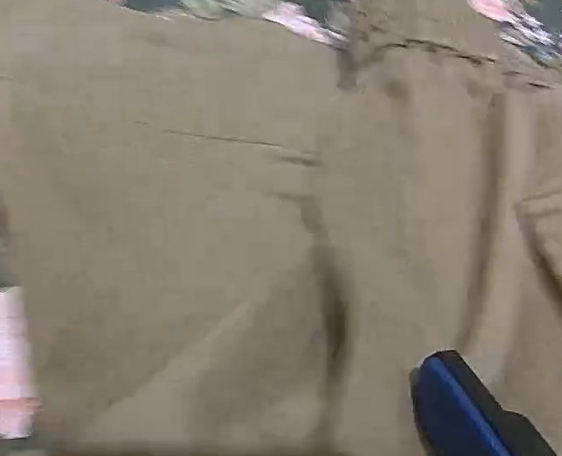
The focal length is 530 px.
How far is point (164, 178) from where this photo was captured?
0.137 metres

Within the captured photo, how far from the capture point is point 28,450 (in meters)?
0.111

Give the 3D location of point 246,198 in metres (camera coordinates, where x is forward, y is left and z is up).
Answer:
(0.139, 0.009, 0.008)

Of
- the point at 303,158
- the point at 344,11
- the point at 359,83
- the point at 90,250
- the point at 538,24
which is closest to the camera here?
the point at 90,250

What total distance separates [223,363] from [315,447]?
2.6cm

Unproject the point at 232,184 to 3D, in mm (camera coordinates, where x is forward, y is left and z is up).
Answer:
(141, 13, 12)

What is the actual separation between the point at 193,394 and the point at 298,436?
0.023 metres

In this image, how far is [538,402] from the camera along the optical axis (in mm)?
112

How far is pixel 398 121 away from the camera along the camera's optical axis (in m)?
0.156

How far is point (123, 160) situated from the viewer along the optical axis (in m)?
0.138

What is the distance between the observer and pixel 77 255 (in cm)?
12.2

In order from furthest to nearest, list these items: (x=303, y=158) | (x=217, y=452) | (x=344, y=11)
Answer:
(x=344, y=11), (x=303, y=158), (x=217, y=452)

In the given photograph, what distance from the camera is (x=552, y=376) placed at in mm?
115

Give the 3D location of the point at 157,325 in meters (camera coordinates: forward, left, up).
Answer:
(0.114, 0.027, -0.022)

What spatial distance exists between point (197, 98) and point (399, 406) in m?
0.105

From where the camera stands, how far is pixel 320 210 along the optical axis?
13.8cm

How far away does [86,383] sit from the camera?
10.6 centimetres

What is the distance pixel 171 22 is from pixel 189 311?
113 mm

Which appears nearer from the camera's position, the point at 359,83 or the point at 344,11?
the point at 359,83

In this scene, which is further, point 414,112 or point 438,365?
point 414,112

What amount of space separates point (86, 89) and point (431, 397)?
12.6 centimetres

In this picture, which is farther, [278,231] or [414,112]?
[414,112]

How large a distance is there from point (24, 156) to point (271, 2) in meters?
0.184
